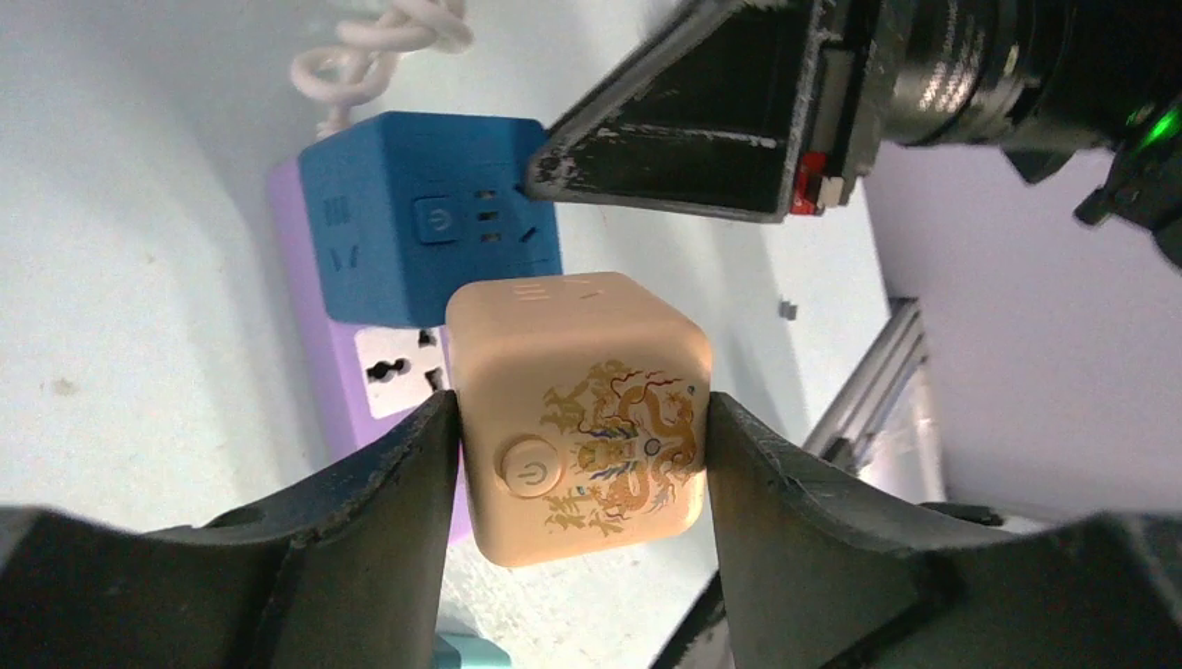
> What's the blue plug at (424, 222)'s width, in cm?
7.6 centimetres or so.
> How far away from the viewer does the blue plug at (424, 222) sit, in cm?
16.4 centimetres from the camera.
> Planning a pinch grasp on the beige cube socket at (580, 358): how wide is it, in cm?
5.5 centimetres
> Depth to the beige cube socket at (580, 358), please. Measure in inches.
Its depth is about 5.0 inches.
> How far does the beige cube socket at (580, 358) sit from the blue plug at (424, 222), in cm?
My estimate is 6.8 centimetres.
